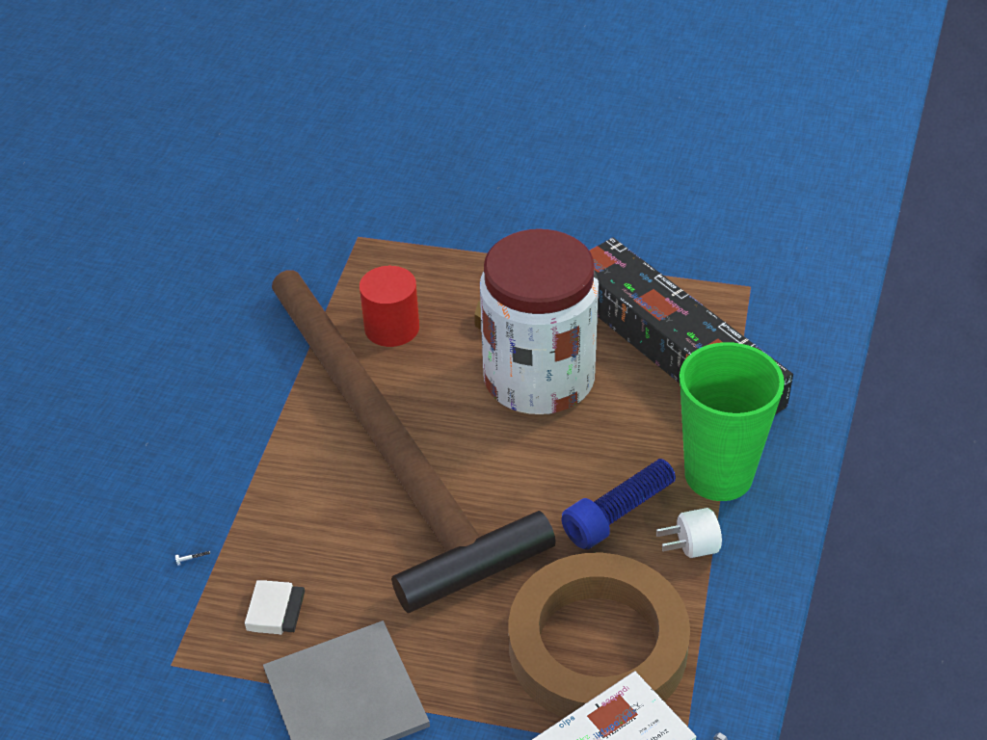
1. Depth reading at the spot at pixel (887, 33)? Roughly is fine.
143 cm
2. Quick one: depth of the plug located at (695, 533)? Roughly is fine.
97 cm
3. ok so the cup located at (721, 436) and the spot at pixel (858, 684), which one is further away from the camera in this shot
the spot at pixel (858, 684)
4. How far is the hammer located at (412, 469) located from the spot at pixel (858, 684)? Roughly is fine.
90 cm
5. Can you tell if the hammer located at (412, 469) is closer to the camera than the spot at pixel (982, 677)?
yep
6. Say how far the cup located at (721, 436) is from the plug located at (695, 533). Roughly is fine.
7 cm
7. Give me the depth of the spot at pixel (104, 715). Roughly is fine.
91 cm
